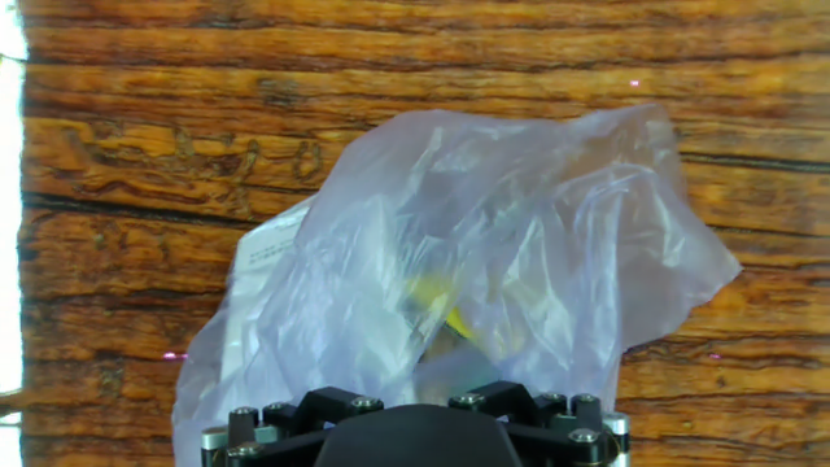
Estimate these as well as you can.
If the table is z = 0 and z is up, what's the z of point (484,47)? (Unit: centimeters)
0.0 centimetres
